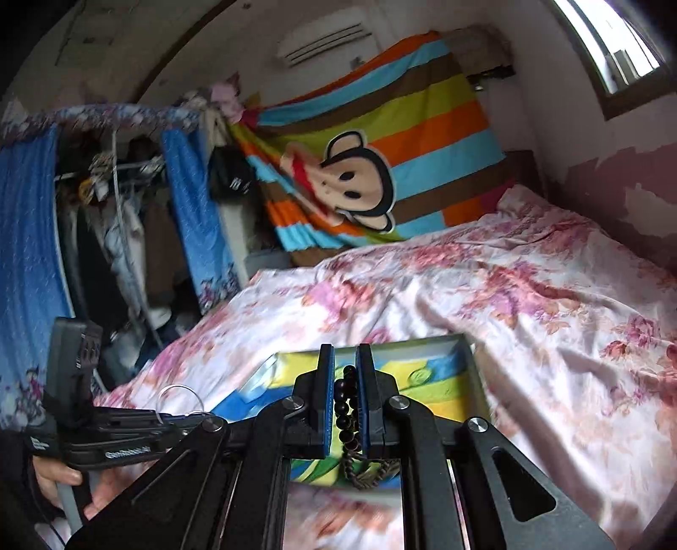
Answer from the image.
Comparing the point at [491, 390] with the point at [341, 141], the object at greater depth is the point at [341, 141].
The distance between the lens and the point at [338, 273] is 103.3 centimeters.
Compared with the point at [336, 465], the point at [461, 264] is farther from the lens by 60.0 centimeters.
In this image, the depth of the point at [317, 256] is roughly 135.6 centimeters.
The picture puts the point at [338, 292] at a depth of 81.7 centimeters.
